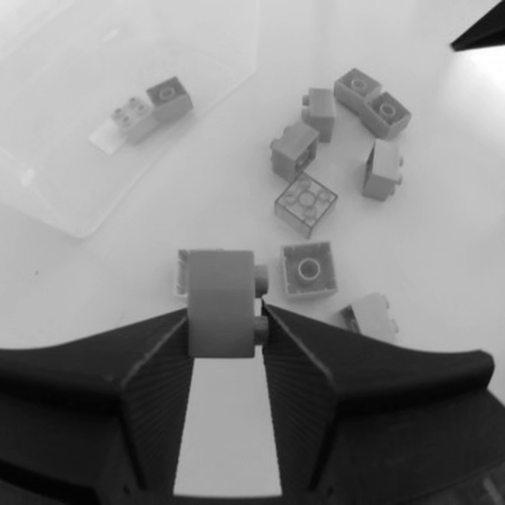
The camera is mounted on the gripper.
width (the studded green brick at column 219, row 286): 2.1 centimetres
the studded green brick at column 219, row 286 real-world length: 3.4 centimetres
